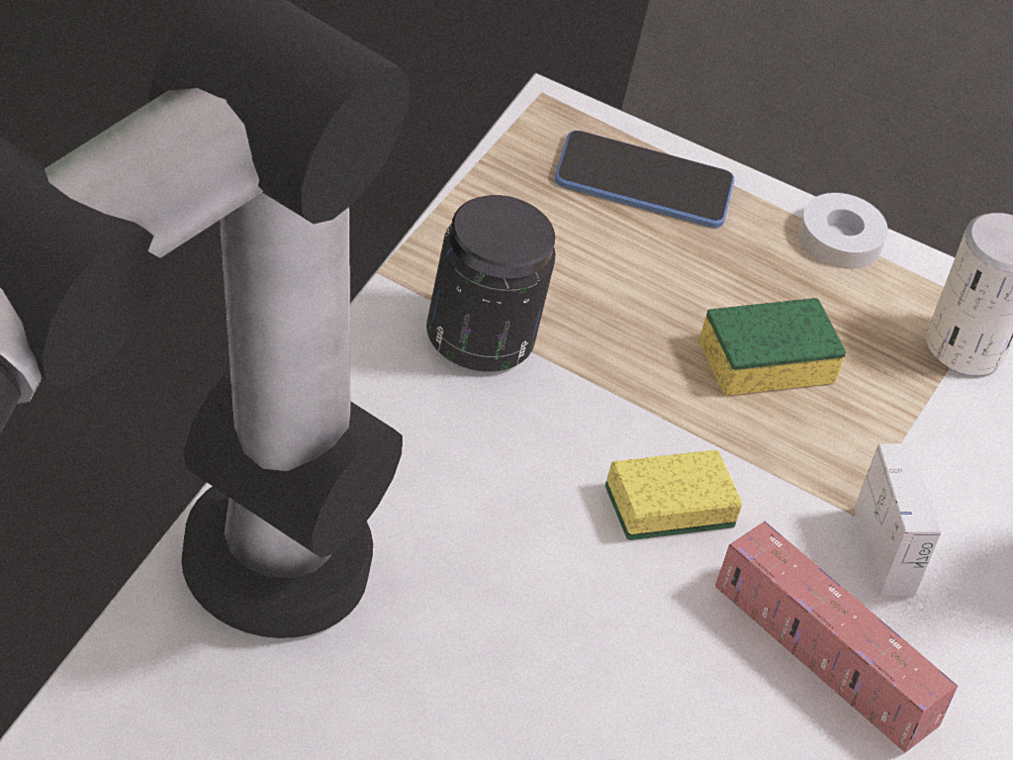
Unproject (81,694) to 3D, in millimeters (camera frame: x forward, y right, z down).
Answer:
(1902, -284, 210)

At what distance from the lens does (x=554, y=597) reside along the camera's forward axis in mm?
2029

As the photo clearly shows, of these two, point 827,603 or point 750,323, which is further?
point 750,323

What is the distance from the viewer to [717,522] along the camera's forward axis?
209.2 centimetres

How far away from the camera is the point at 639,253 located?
2294 millimetres

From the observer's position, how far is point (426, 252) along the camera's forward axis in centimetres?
225.4

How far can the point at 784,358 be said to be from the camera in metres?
2.19

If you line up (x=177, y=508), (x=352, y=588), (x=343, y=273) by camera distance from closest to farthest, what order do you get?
(x=343, y=273)
(x=352, y=588)
(x=177, y=508)

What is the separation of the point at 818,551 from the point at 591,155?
434mm

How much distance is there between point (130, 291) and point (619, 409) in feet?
2.18

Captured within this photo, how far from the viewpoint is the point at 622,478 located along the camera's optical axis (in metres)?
2.08

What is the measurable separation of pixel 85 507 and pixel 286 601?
3.024 feet

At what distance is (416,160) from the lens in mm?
3262

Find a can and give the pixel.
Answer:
[976,300]

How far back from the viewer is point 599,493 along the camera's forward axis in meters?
2.11

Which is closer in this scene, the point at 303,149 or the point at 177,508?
the point at 303,149

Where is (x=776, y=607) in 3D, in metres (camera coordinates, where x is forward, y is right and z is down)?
(2.018, 0.191, 0.161)

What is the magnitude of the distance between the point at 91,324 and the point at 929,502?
2.413ft
